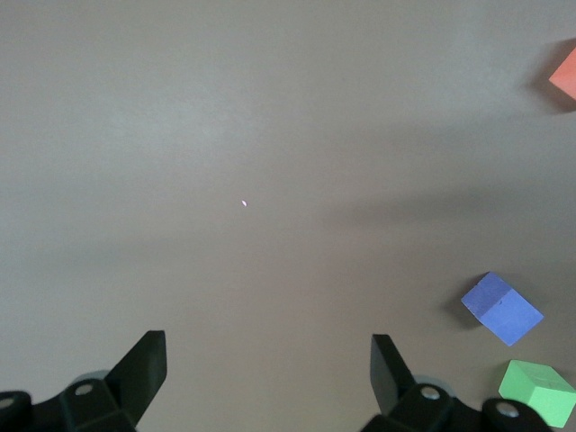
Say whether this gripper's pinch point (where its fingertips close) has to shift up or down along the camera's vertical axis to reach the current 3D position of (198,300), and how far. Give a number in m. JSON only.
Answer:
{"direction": "down", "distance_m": 0.061}

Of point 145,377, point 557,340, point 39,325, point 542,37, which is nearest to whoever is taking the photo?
point 145,377

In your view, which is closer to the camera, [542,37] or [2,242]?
[542,37]

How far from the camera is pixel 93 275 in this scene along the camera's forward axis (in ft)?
1.753

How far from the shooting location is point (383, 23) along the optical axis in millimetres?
423

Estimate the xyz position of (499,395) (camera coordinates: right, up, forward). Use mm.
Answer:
(331, -278, 547)

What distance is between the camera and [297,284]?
1.699 ft

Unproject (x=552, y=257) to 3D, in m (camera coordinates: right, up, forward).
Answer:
(0.367, -0.053, 0.485)

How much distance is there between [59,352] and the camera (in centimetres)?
57.5

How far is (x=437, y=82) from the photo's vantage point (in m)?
0.436

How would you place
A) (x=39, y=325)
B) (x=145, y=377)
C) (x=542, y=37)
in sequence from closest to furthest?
(x=145, y=377)
(x=542, y=37)
(x=39, y=325)

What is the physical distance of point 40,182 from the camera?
19.69 inches

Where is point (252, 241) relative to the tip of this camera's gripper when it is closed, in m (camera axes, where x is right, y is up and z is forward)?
(-0.045, 0.031, 0.341)

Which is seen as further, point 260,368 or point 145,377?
point 260,368

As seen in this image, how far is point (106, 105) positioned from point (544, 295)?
2.204 ft

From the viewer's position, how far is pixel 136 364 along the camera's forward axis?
0.122 metres

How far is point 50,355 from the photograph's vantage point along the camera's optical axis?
22.75 inches

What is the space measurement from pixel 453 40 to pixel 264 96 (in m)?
0.243

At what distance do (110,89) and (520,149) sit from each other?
547mm

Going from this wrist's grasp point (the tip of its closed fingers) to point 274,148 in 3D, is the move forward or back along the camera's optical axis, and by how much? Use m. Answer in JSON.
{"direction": "forward", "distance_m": 0.305}

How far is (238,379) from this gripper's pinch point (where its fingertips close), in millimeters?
456

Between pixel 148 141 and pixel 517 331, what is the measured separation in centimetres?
55.4

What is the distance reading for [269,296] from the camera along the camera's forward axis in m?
0.526

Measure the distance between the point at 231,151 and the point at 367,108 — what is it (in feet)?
0.617

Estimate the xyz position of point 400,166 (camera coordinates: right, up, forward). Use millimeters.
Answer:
(147, 72, 465)

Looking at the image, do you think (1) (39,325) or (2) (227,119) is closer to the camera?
(2) (227,119)

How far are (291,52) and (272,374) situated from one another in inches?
18.83
